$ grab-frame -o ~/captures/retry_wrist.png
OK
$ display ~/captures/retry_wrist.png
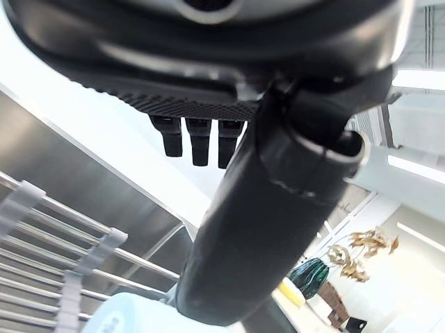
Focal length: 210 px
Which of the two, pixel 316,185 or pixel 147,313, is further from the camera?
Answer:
Pixel 147,313.
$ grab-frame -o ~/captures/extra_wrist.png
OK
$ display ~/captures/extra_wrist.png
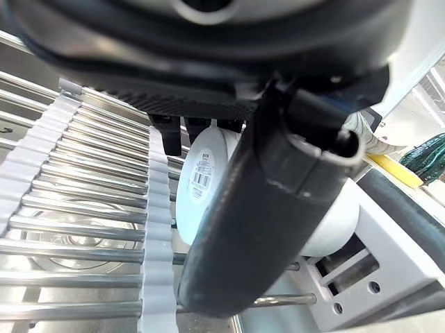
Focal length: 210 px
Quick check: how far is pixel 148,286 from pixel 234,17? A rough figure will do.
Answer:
123 mm.
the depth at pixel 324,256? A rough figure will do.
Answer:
177 mm.
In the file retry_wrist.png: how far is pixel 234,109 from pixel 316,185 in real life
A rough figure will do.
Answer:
40 mm.
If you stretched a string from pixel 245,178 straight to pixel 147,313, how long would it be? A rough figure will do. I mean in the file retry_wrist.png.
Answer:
106 mm.
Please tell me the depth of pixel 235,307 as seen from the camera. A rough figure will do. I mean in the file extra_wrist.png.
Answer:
91 mm.
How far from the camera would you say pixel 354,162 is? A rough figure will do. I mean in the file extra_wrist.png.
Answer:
60 mm.
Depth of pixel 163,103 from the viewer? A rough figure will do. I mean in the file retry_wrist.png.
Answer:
81 mm.
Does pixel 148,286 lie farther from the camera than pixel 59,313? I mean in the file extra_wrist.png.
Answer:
Yes.
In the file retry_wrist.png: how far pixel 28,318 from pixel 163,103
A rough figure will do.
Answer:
202 mm.
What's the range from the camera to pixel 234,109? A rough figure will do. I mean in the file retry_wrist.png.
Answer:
78 mm.
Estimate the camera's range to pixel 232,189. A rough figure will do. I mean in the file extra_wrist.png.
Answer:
70 mm.
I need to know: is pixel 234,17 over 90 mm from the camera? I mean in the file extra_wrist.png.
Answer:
No.
